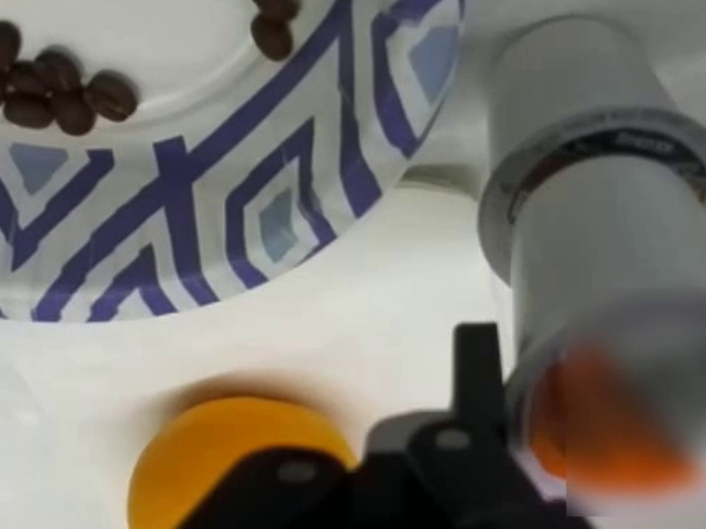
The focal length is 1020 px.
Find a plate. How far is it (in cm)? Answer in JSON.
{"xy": [133, 220], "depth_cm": 21.4}
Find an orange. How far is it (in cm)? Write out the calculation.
Location: (238, 425)
Endpoints: (128, 502), (320, 415)
Apparent span = √((320 − 128)² + (502 − 415)²) = 211 px
Physical span ≈ 5.3 cm
Depth = focal length × physical span ÷ apparent span = 1020 × 5.3 ÷ 211 = 25.6 cm
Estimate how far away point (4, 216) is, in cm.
21.0
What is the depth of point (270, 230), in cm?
20.5
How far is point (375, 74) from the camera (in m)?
0.186
